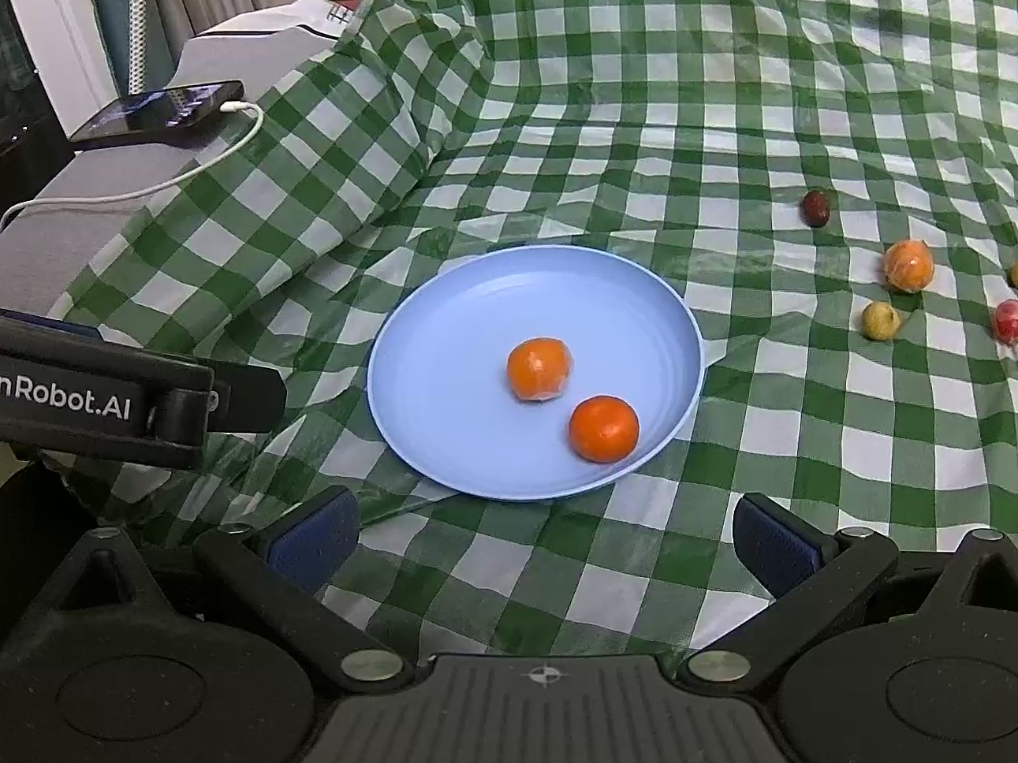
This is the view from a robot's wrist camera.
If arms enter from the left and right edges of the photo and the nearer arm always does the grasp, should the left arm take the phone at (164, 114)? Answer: yes
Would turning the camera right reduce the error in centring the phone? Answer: no
